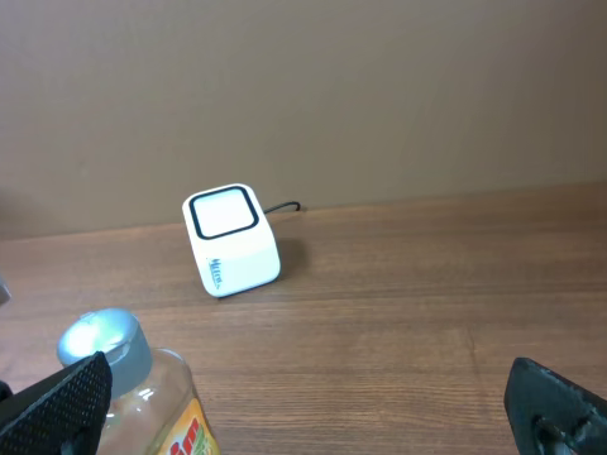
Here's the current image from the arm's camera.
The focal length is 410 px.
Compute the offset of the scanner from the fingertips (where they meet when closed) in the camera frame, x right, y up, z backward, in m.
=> (-0.086, 0.019, -0.356)
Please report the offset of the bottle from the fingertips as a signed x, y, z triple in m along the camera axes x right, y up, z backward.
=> (-0.064, -0.040, -0.076)
